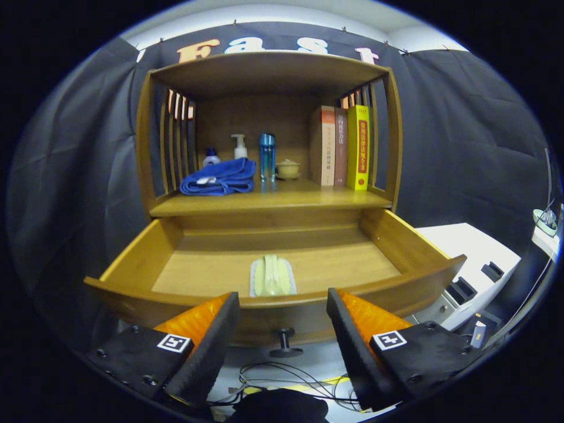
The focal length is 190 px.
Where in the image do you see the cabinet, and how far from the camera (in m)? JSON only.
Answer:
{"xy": [269, 147], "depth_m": 0.623}

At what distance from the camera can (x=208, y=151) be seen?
631 mm

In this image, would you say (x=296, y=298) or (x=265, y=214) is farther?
(x=265, y=214)

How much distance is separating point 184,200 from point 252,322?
376 millimetres

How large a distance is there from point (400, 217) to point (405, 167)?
1.221 ft

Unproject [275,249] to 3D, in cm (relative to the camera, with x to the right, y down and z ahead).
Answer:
(-1.6, 10.5, 44.8)

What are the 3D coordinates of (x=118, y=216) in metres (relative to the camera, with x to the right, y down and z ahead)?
(-0.932, 0.018, 0.797)

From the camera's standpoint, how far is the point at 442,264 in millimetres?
221

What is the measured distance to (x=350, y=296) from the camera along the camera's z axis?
0.122 metres

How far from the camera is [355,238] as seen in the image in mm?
487

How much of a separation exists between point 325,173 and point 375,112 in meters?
0.263

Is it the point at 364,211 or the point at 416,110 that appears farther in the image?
the point at 416,110

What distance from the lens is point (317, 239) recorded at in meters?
0.490

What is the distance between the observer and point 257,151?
26.84 inches

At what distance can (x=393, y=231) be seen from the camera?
1.223 ft

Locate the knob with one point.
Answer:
(284, 341)

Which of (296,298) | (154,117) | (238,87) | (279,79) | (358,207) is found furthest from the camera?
(154,117)

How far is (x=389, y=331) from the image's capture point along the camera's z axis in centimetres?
6.9

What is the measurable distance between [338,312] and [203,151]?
0.733 metres
